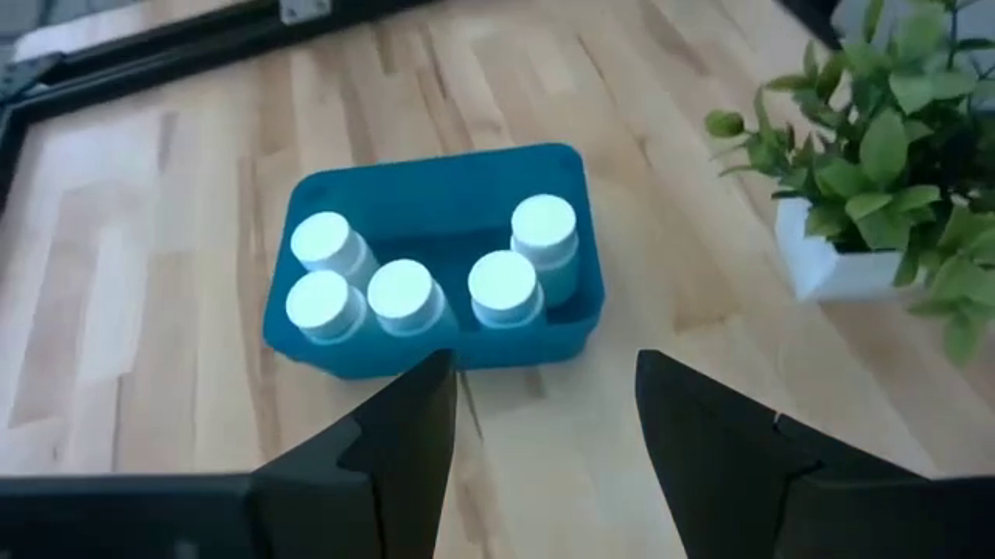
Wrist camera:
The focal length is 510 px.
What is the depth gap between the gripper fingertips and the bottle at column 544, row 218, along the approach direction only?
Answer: Roughly 17.6 cm
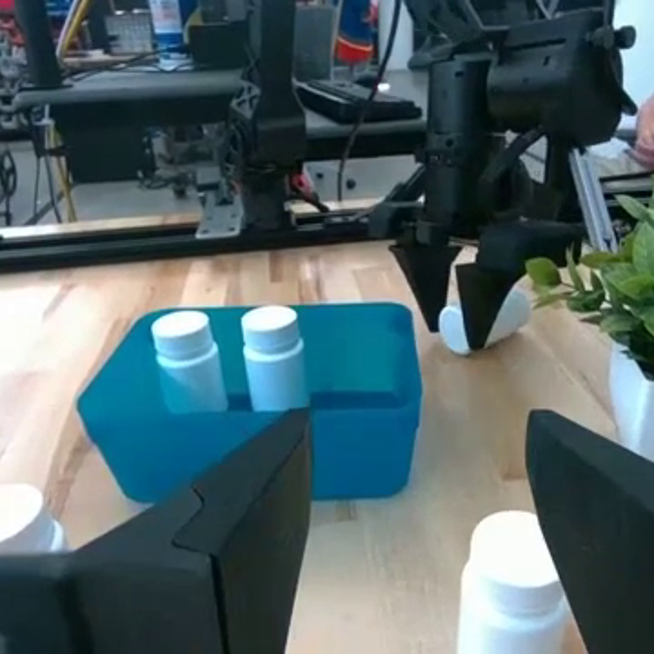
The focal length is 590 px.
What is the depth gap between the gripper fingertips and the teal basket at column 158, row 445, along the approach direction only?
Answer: Roughly 17.6 cm
